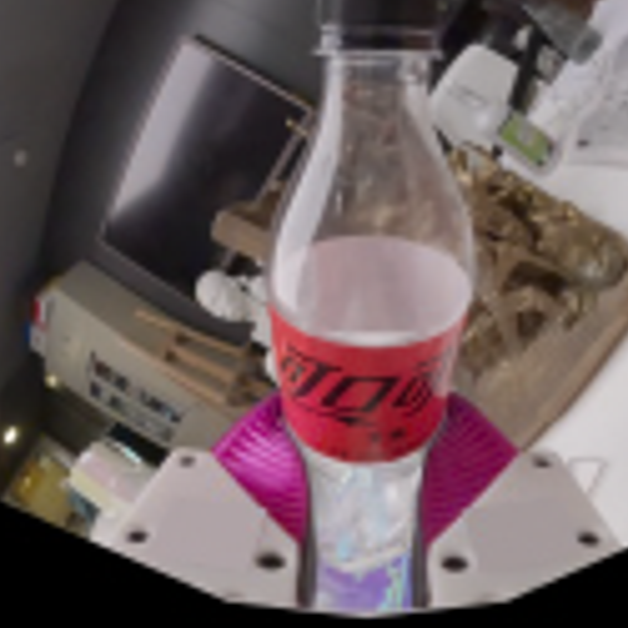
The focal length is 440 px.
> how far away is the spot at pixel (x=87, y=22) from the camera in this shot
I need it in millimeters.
1842 mm
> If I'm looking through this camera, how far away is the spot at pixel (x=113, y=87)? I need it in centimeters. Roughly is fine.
225 cm
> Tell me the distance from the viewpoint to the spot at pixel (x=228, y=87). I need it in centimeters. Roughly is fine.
209 cm
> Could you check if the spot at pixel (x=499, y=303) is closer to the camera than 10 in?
No
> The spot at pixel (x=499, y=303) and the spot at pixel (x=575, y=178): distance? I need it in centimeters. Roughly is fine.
29 cm
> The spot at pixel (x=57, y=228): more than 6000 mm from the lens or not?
No
